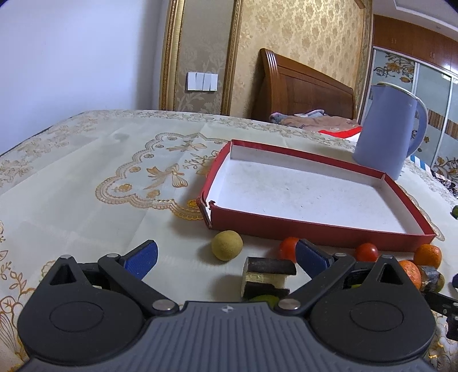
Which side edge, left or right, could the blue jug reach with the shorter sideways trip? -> right
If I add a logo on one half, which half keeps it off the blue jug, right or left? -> left
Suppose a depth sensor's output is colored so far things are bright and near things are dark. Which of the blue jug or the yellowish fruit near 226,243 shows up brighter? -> the blue jug
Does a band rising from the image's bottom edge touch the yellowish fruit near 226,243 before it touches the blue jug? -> yes
